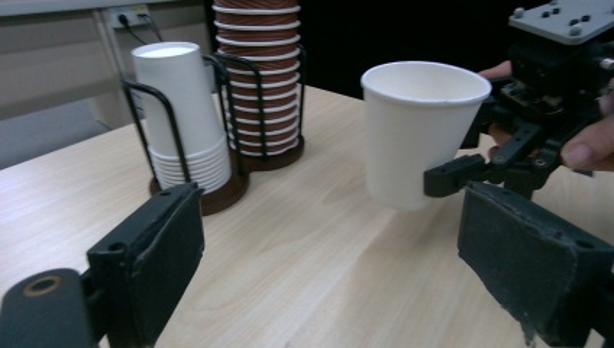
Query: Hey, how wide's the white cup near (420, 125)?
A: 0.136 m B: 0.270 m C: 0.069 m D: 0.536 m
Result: C
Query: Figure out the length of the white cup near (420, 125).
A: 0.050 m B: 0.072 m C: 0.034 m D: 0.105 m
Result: D
